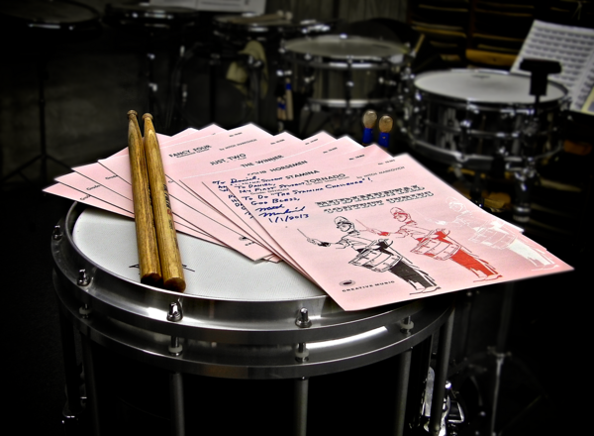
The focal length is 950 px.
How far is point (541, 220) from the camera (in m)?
2.81
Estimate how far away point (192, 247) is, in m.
0.94
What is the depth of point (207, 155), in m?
1.11
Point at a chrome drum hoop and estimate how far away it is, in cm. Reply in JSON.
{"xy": [230, 322], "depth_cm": 85.0}
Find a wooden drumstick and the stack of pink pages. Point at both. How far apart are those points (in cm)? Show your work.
Wooden drumstick: at (162, 211), depth ≈ 93.7 cm
Stack of pink pages: at (326, 211), depth ≈ 98.6 cm
Difference across the image ≈ 16.3 cm
Depth difference = 98.6 - 93.7 = 4.9 cm
Total distance = √(difference across the image² + depth difference²) = √(16.3² + 4.9²) = 17.0 cm
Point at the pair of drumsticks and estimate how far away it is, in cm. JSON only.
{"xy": [151, 209], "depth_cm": 96.0}
